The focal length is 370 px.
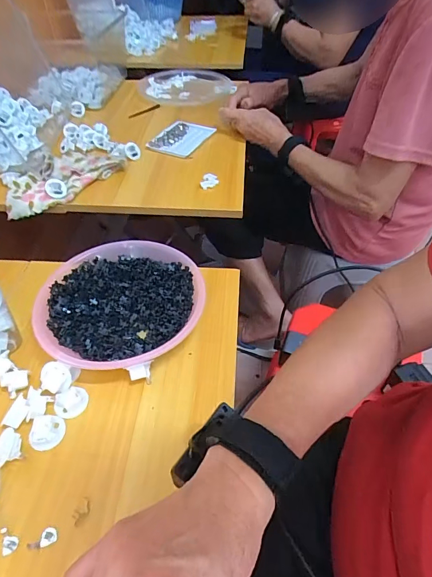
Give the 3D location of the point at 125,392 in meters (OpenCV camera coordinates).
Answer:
(-0.094, 0.108, 0.382)

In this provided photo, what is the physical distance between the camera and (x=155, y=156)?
728 millimetres

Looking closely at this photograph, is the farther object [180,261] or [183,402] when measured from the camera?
[180,261]

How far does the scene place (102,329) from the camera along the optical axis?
1.380 ft

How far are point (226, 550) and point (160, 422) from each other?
181mm

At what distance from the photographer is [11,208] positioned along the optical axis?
60.7cm

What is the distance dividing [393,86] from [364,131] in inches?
4.50

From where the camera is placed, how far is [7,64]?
82.3cm

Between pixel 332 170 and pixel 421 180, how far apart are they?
14.6cm

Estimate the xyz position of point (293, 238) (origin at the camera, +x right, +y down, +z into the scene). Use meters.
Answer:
(0.182, -0.119, 0.865)

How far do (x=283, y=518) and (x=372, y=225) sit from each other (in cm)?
53.2

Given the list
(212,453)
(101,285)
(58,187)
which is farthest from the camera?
(58,187)

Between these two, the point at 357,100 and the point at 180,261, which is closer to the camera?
the point at 180,261

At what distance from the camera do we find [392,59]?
0.544 meters

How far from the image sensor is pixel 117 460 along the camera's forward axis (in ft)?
1.098

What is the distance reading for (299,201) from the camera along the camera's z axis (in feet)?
2.565

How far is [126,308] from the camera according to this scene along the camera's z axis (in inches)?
17.35

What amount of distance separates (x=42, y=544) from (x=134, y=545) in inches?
6.33

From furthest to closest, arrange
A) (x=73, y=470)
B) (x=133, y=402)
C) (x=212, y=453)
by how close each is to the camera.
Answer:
(x=133, y=402) → (x=73, y=470) → (x=212, y=453)

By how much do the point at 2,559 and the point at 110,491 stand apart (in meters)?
0.090

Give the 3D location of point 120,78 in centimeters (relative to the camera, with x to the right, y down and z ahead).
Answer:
(-24.4, -53.7, 93.5)

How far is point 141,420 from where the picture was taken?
0.362 m
